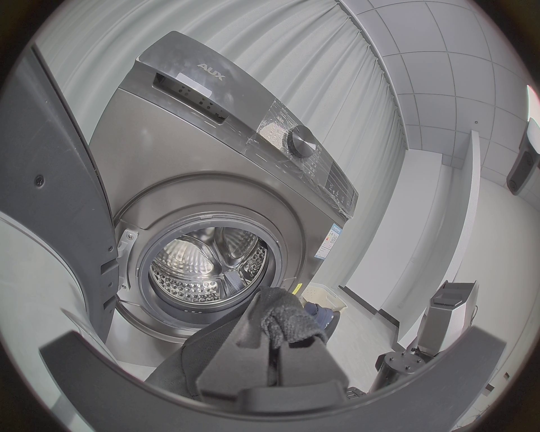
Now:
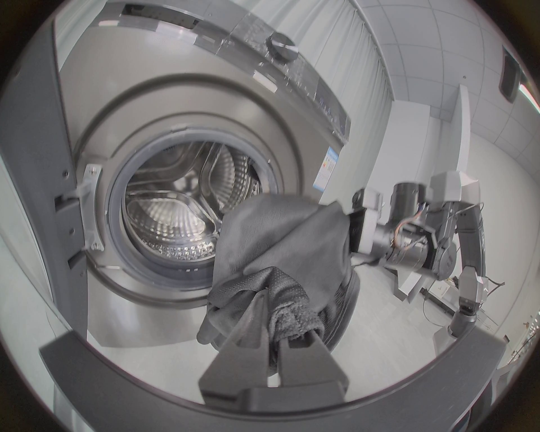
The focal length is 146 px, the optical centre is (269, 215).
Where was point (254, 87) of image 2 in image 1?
[273, 183]
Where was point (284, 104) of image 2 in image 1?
[296, 195]
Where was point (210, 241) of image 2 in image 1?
[215, 281]
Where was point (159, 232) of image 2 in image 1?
[171, 267]
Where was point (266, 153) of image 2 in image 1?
[275, 234]
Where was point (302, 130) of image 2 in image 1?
[309, 214]
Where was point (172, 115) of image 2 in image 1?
[201, 204]
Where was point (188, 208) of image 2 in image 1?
[201, 252]
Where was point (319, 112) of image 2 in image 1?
[328, 197]
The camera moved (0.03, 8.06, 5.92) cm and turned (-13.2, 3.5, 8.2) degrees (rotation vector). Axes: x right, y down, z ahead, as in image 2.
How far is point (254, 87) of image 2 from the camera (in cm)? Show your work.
In image 1: (273, 183)
Lens distortion: too large to triangulate
Estimated depth ≈ 17.5 cm
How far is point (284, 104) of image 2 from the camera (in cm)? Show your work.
In image 1: (296, 195)
Lens distortion: too large to triangulate
Estimated depth ≈ 21.4 cm
